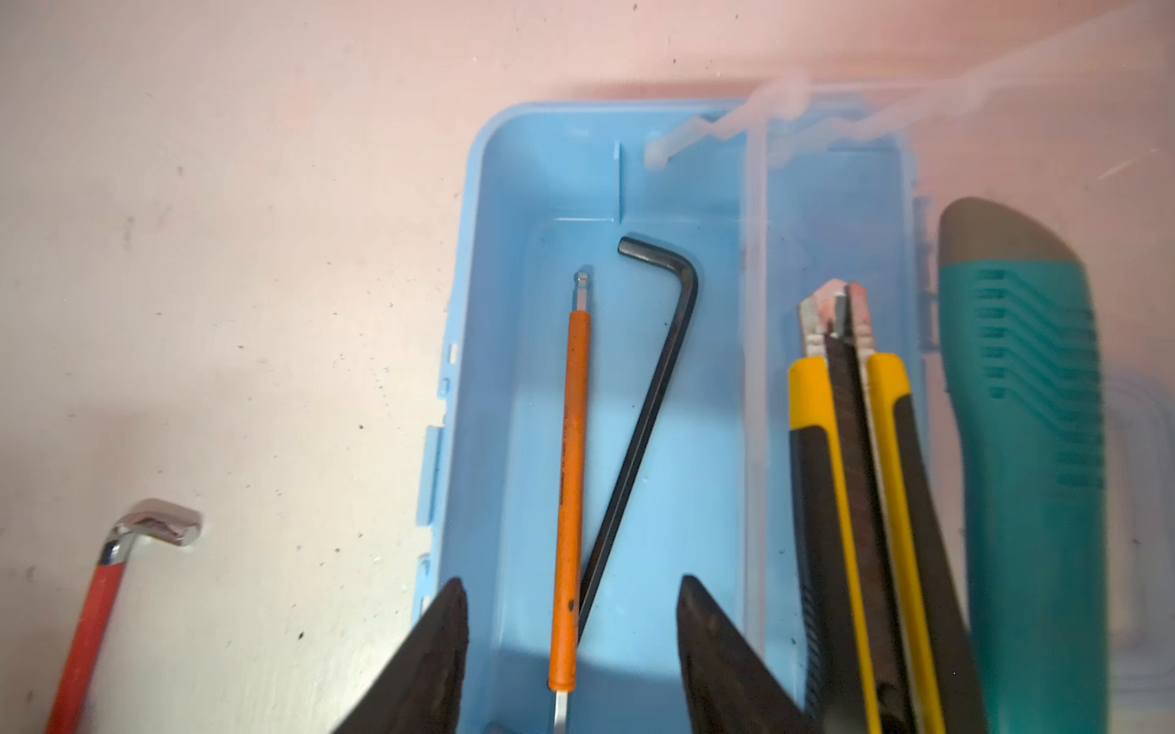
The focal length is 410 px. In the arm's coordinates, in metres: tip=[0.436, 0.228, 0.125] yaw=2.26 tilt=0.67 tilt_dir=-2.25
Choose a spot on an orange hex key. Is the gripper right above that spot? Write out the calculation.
Orange hex key: at (569, 552)
Going straight down, the gripper lands at: (594, 521)
Offset right in the image: about -0.010 m
Offset up in the image: about -0.011 m
Image right, in the arm's axes = (cos(yaw), sin(yaw)) = (cos(2.26), sin(2.26)) = (-0.636, 0.772)
Image up, in the arm's axes = (-sin(yaw), cos(yaw)) = (-0.772, -0.636)
Move = offset right * image right + offset up * image up = -0.010 * (-0.636, 0.772) + (-0.011) * (-0.772, -0.636) = (0.015, -0.001) m
Goal = tip + move = (0.436, 0.228) + (0.015, -0.001) = (0.451, 0.227) m
Distance to move = sqrt(0.015^2 + (-0.001)^2) = 0.015 m
Lined up (within 0.02 m)? 0.015 < 0.02, so yes
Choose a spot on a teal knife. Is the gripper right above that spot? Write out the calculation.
Teal knife: at (1018, 329)
Going straight down, the gripper lands at: (594, 521)
Offset right in the image: about 0.120 m
Offset up in the image: about 0.061 m
Image right, in the arm's axes = (cos(yaw), sin(yaw)) = (cos(2.26), sin(2.26)) = (-0.636, 0.772)
Image up, in the arm's axes = (-sin(yaw), cos(yaw)) = (-0.772, -0.636)
Move = offset right * image right + offset up * image up = 0.120 * (-0.636, 0.772) + 0.061 * (-0.772, -0.636) = (-0.123, 0.054) m
Goal = tip + move = (0.436, 0.228) + (-0.123, 0.054) = (0.313, 0.282) m
Distance to move = sqrt((-0.123)^2 + 0.054^2) = 0.134 m
Lined up (within 0.02 m)? 0.134 >= 0.02, so no
